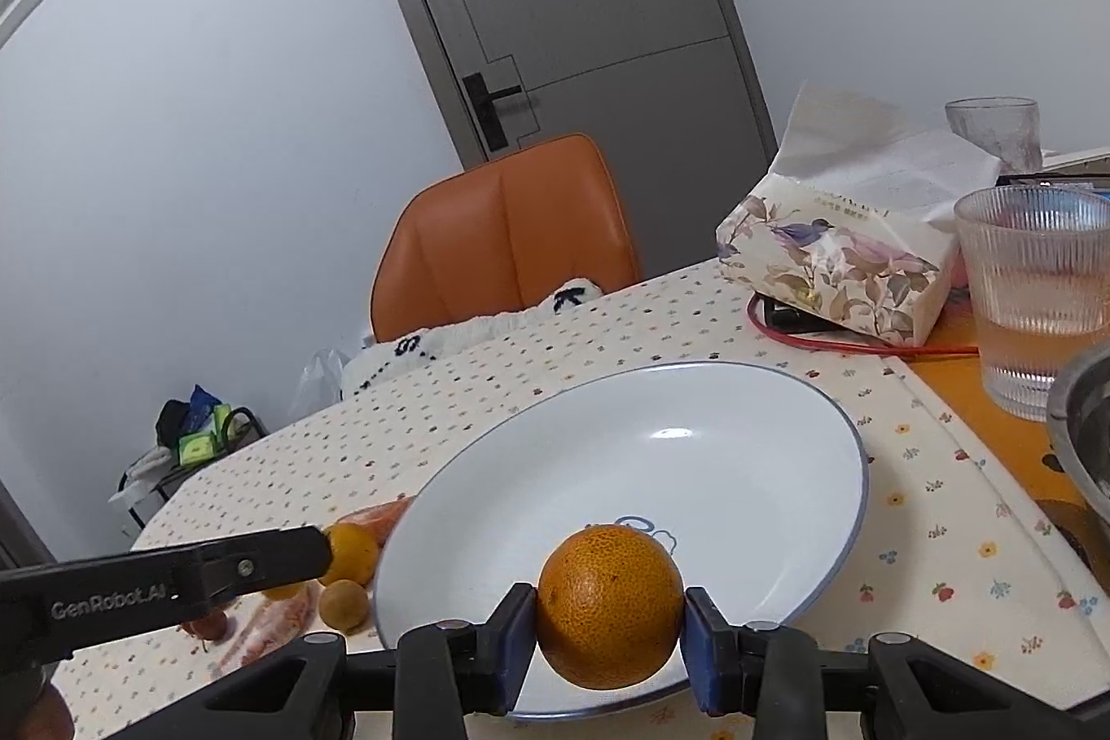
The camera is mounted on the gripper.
Along the camera's viewing axis, the brown fruit at pixel x=610, y=592 is 4.8 inches out.
The range from the camera to the white plate at pixel x=737, y=464 is 10.8 inches.
To grasp the brown fruit at pixel x=610, y=592, the gripper must open about 1.2 inches.
